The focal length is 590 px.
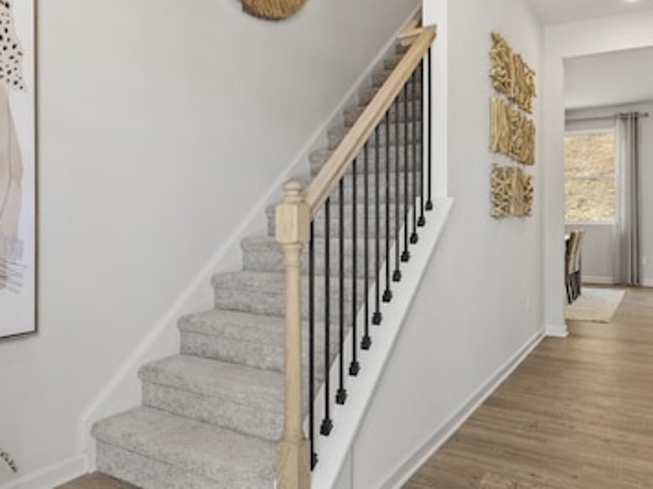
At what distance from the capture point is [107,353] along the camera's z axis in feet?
8.39

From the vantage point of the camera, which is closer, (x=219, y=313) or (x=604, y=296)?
(x=219, y=313)

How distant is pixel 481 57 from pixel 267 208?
4.88 feet

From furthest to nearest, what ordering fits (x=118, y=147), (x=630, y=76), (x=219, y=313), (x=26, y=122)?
1. (x=630, y=76)
2. (x=219, y=313)
3. (x=118, y=147)
4. (x=26, y=122)

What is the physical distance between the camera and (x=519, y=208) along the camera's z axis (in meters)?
4.06

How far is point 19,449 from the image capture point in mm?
2222

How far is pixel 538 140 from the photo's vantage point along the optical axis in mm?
5015

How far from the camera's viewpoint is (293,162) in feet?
12.4

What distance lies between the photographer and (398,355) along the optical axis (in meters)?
2.44

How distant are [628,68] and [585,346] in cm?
362

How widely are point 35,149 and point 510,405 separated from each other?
9.36 ft

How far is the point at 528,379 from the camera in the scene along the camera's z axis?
408cm

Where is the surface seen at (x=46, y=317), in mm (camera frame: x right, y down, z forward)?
(-1112, 287, 2275)

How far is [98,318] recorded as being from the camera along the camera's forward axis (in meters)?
2.50

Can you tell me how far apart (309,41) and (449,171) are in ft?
5.11

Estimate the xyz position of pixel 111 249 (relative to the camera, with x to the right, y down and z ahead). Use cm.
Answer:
(-95, 2, 253)

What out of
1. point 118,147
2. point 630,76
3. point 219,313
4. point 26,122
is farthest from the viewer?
point 630,76

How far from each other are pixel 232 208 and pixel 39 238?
1219mm

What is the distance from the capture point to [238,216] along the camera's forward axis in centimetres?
330

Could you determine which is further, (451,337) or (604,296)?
(604,296)

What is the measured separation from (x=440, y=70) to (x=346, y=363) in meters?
1.47

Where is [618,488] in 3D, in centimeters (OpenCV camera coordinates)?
(116, 97, 258)

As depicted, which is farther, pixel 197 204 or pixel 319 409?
pixel 197 204
